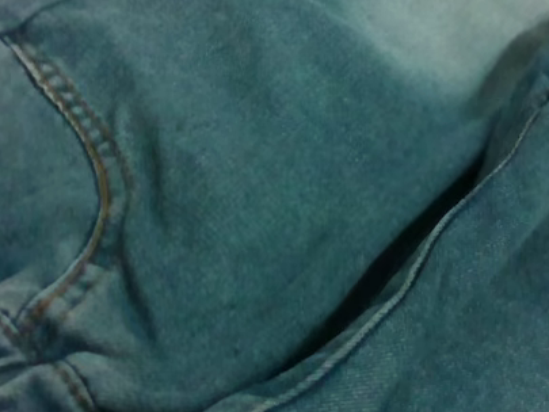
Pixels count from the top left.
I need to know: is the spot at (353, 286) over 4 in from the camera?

Yes

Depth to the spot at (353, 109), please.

~12.4 in

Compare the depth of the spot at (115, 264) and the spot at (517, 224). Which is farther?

The spot at (517, 224)

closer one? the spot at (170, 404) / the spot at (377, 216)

The spot at (170, 404)

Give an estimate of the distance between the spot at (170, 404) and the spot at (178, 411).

~0.1 in

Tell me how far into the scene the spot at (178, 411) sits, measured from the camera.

~8.3 in

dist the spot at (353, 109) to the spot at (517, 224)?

~3.0 in

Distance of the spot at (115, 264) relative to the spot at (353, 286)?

~2.9 in

